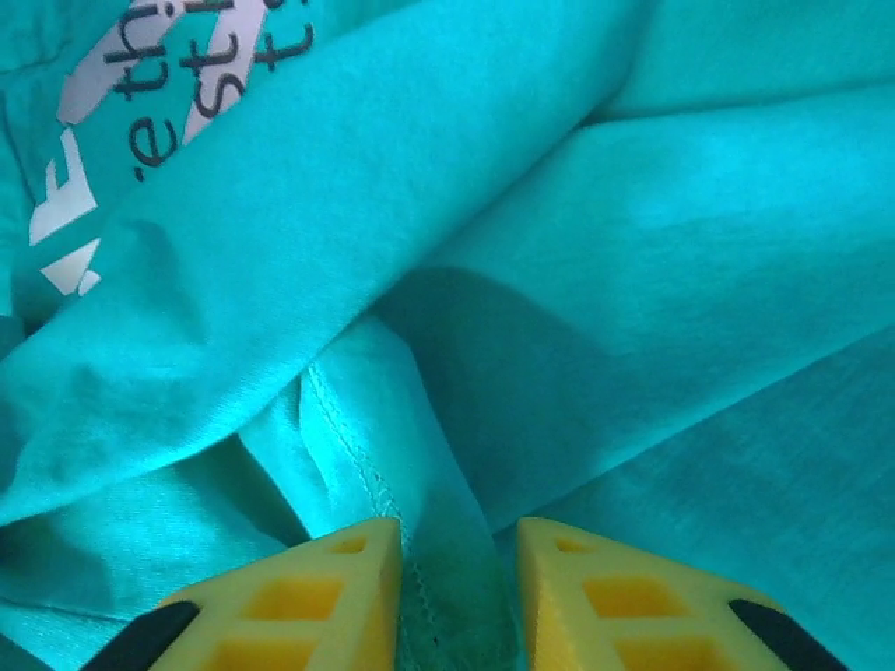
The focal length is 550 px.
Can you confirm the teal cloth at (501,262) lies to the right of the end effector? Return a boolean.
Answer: True
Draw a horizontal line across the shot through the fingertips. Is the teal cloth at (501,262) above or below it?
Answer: Above
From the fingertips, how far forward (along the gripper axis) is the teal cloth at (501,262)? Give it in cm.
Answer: 5.9
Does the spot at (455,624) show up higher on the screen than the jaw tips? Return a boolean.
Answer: False
